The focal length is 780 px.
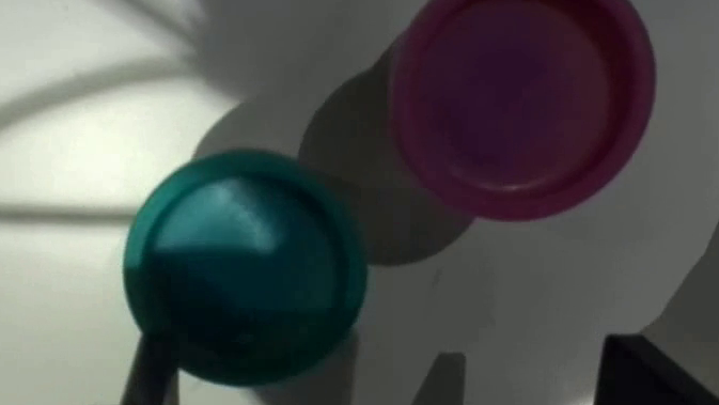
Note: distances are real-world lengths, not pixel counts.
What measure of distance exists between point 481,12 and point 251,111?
69 millimetres

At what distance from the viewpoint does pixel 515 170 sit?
17.2 centimetres

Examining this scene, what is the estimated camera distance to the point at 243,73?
0.678 ft

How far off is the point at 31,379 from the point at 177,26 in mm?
110

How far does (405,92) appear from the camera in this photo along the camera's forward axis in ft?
0.535

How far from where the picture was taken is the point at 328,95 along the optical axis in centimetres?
21.1

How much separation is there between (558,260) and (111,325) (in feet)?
0.420

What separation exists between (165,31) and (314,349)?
9.2cm

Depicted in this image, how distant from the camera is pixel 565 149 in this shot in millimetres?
172

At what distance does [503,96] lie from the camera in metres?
0.170

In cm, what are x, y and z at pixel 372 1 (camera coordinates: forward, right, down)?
(20.8, 0.3, -5.1)

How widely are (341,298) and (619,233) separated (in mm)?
98

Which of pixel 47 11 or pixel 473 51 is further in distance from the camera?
pixel 47 11

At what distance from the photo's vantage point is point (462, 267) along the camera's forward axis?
0.227 metres

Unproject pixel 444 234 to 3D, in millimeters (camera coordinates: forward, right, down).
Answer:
(224, 23, 9)

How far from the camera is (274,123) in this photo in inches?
8.30

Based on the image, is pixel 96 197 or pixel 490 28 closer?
pixel 490 28

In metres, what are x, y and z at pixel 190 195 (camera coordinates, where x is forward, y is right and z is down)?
(0.162, -0.035, -0.002)

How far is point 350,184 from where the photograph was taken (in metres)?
0.217

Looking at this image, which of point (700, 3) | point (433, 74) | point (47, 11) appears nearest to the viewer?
point (433, 74)

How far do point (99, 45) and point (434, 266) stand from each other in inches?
4.31

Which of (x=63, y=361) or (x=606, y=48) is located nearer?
(x=606, y=48)

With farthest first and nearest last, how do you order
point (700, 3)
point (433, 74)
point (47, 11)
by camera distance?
point (700, 3) > point (47, 11) > point (433, 74)
